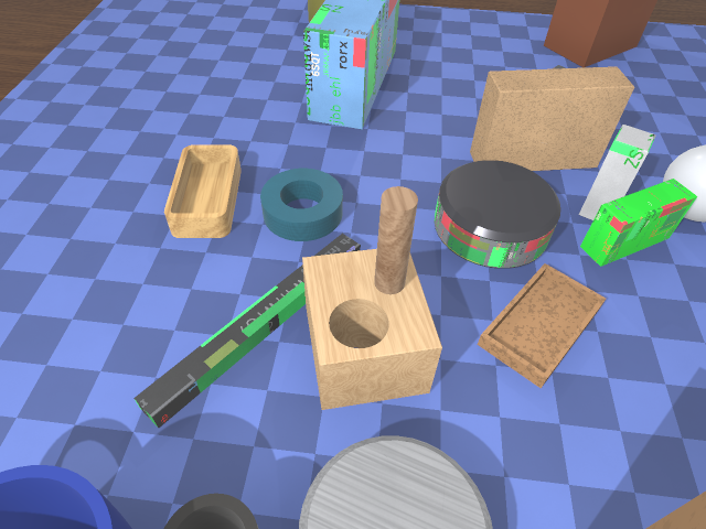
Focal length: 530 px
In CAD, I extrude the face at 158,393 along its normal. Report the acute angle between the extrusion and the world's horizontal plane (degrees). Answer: 90°.
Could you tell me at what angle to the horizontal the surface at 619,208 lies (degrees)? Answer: 1°.
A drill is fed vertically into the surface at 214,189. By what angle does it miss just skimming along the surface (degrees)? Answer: 90°.
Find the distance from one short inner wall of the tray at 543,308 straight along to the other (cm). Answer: 7 centimetres.
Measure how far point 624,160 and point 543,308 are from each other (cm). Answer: 12 centimetres.
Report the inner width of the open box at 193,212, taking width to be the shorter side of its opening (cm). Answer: 3 centimetres.
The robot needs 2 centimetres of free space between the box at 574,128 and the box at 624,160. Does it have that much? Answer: Yep.
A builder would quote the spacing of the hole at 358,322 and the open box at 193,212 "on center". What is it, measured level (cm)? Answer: 19 centimetres.
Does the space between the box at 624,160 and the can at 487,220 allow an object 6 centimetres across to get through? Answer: Nope.
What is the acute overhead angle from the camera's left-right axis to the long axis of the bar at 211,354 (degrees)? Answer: 49°.
